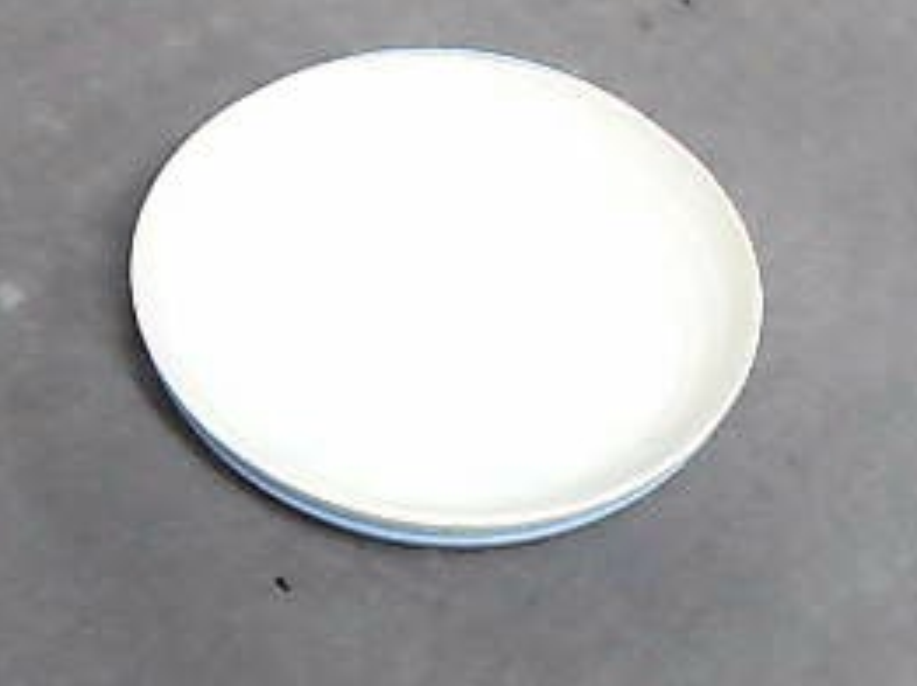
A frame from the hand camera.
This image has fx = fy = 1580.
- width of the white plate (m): 0.207
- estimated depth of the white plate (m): 0.534
